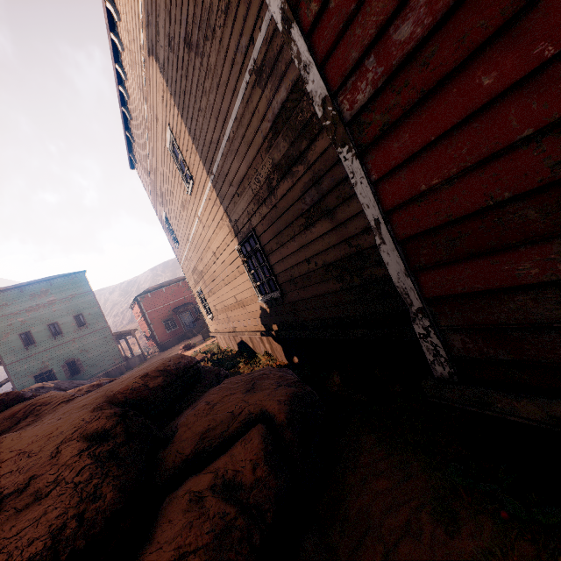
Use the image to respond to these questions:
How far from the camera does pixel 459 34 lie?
1.22 metres

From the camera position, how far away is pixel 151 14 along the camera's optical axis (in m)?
5.98

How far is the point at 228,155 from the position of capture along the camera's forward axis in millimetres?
5551

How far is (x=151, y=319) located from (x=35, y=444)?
3265cm

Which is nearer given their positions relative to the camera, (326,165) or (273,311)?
(326,165)

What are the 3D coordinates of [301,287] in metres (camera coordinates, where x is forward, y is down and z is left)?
(5.12, 0.14, -0.38)

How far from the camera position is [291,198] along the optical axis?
4.32m

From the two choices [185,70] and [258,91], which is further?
[185,70]

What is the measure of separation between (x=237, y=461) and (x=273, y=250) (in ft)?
12.0

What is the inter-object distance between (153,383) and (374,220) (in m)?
3.92

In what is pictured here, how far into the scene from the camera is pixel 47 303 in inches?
1022

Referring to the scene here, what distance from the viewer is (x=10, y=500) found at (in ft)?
7.13

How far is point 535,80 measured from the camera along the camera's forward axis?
1092 mm

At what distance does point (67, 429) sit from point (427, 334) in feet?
11.9

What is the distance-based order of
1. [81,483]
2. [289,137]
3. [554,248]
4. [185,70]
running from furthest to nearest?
[185,70] > [289,137] > [81,483] > [554,248]

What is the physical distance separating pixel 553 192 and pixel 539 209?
0.26 feet

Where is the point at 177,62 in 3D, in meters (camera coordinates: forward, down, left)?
(5.84, -4.53, 2.14)

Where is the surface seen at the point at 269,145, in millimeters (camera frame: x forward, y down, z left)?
(4277, -2065, 167)

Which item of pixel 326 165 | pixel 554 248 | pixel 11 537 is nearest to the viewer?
pixel 554 248

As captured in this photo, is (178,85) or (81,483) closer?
(81,483)

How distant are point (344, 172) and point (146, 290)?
115 feet

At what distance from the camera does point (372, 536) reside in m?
2.22

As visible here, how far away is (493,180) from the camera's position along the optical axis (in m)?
1.32
